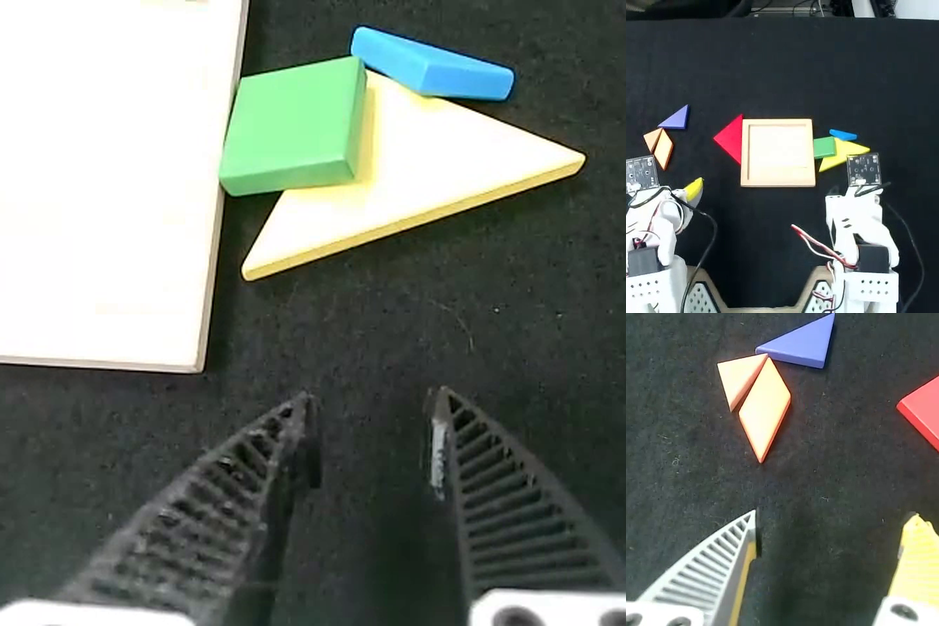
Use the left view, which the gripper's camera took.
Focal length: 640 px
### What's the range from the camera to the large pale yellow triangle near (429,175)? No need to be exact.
Roughly 0.17 meters.

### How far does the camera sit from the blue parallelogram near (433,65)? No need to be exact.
Roughly 0.17 meters.

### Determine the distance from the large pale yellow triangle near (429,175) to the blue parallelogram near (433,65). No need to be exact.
Roughly 0.03 meters.

